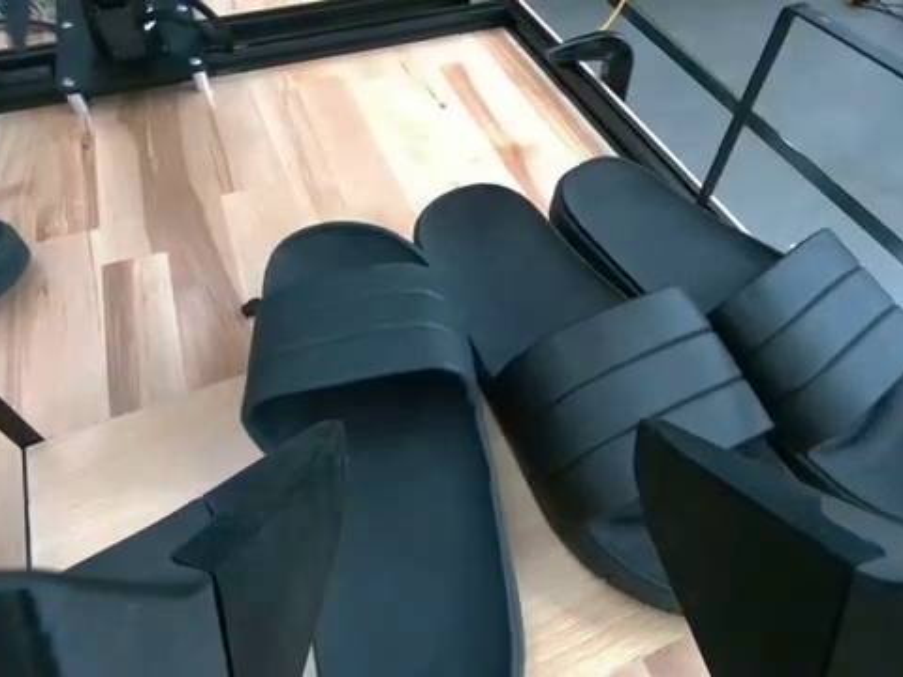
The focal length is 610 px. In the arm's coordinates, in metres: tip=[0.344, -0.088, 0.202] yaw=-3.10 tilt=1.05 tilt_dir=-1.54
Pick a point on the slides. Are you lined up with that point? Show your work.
Slides: at (373, 414)
Where the gripper would land, going straight down: (468, 639)
Gap right in the image ≈ -0.039 m
Gap up in the image ≈ 0.093 m
Image right, in the arm's axes = (cos(yaw), sin(yaw)) = (cos(-3.10), sin(-3.10)) = (-0.999, -0.042)
Image up, in the arm's axes = (-sin(yaw), cos(yaw)) = (0.042, -0.999)
Move = gap right × image right + gap up × image up = -0.039 × (-0.999, -0.042) + 0.093 × (0.042, -0.999) = (0.043, -0.091) m
Goal = tip + move = (0.344, -0.088) + (0.043, -0.091) = (0.387, -0.179) m
Distance to move = √(0.043² + (-0.091)²) = 0.101 m
Lined up (within 0.02 m)? 0.101 ≥ 0.02, so no
